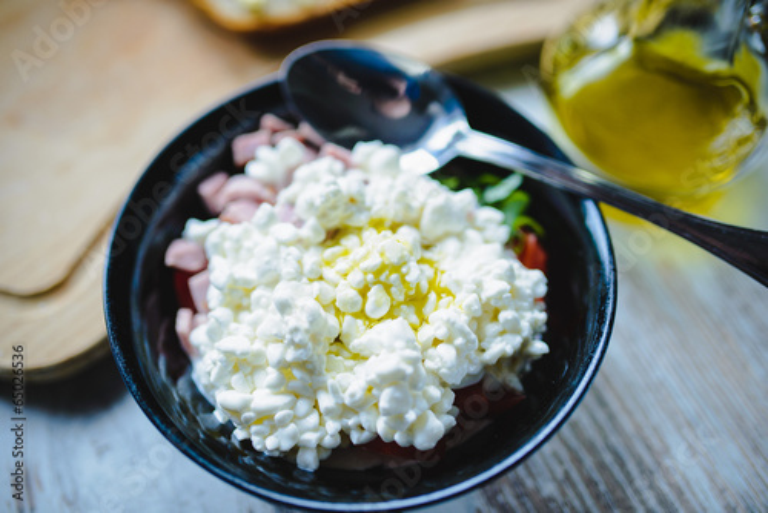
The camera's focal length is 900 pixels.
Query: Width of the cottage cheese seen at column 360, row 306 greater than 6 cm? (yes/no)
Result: yes
